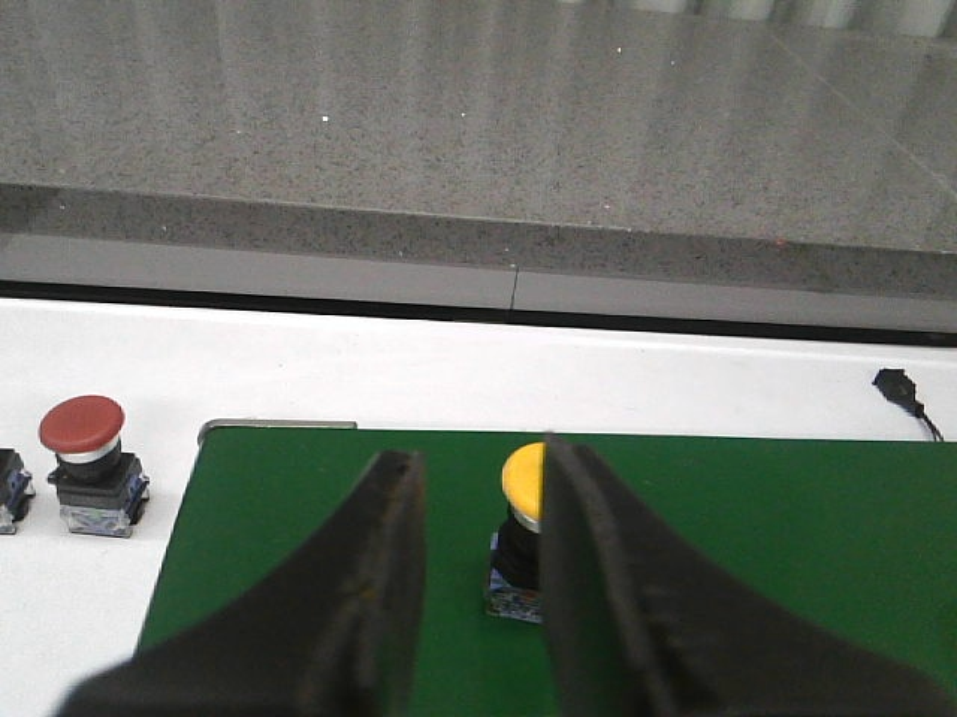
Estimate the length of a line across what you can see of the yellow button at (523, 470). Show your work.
Physical size ≈ 2.8 cm
Opposite edges: (523, 445), (523, 516)
Size in pixels = 516 − 445 = 71 px
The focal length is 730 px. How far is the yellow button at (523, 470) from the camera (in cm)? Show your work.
Depth = focal length × physical size ÷ size in pixels = 730 × 2.8 ÷ 71 = 28.8 cm
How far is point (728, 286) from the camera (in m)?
0.571
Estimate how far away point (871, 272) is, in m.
0.561
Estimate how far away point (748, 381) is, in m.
0.556
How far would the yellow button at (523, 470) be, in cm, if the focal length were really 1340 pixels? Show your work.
Depth = focal length × physical size ÷ size in pixels = 1340 × 2.8 ÷ 71 = 52.8 cm
